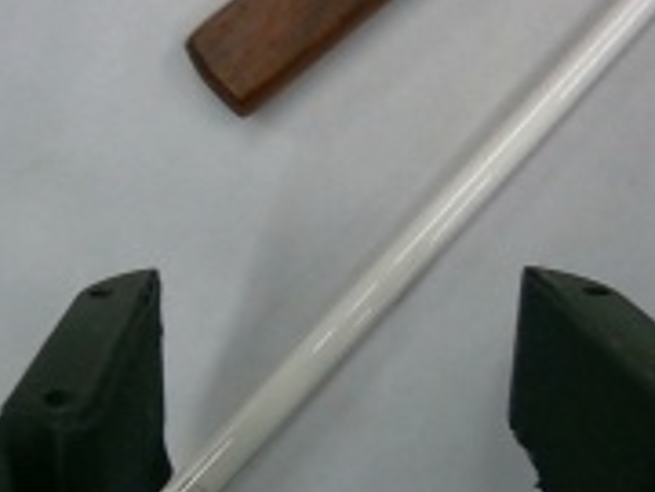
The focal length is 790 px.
Seen from the camera, the thin white chopstick at x=449, y=194 lies at a depth of 138 millimeters.
Comparing how far the spot at pixel x=70, y=326 and the spot at pixel x=227, y=450 are from the camera, the nearer is the spot at pixel x=70, y=326.
The spot at pixel x=234, y=417 is at a depth of 140 millimeters.
Looking through the camera, the spot at pixel x=405, y=391 is about 140 millimeters away.
Seen from the camera, the spot at pixel x=100, y=34 lies at a depth of 137 millimeters.
As the crow flies, the thin white chopstick at x=449, y=194 to the spot at pixel x=405, y=391 is 35 millimeters.
Measured in 3D, the distance from the spot at pixel x=70, y=326 to the spot at pixel x=100, y=34 is 70 millimeters.
